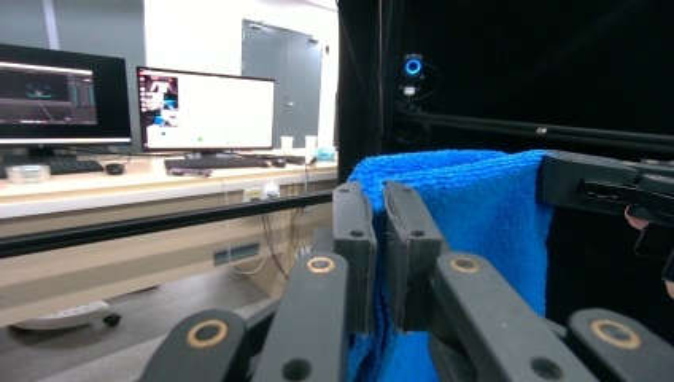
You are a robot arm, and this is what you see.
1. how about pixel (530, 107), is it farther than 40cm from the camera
yes
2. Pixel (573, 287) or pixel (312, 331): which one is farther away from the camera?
pixel (573, 287)
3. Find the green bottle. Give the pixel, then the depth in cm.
no green bottle in view
